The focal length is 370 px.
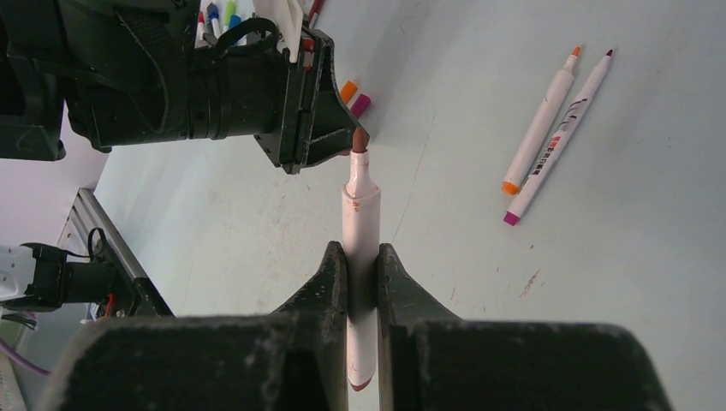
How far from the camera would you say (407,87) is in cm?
33.9

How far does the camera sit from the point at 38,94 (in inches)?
6.81

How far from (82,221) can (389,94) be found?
0.727m

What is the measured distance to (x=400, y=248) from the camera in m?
0.312

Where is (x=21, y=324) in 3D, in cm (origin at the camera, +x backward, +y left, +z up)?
(-82.7, 78.0, -26.7)

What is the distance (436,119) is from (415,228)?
0.310 ft

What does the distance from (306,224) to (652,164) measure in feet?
0.940

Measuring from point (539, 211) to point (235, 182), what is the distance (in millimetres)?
357

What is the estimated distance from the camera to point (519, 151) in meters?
0.262

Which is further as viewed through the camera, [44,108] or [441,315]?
[44,108]

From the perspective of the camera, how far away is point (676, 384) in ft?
0.650

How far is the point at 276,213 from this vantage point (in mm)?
411

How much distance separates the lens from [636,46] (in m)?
0.239

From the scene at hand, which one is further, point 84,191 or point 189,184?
point 84,191

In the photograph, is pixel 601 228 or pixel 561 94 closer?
pixel 601 228

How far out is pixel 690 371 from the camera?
0.643 ft

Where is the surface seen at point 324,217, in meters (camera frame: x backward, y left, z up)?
(-0.368, 0.042, -0.011)

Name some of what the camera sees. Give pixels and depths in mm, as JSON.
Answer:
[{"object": "white pen barrel", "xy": [361, 205], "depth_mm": 111}, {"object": "orange-tipped pen", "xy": [541, 122], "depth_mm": 256}, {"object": "magenta-tipped pen", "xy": [561, 135], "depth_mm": 248}]
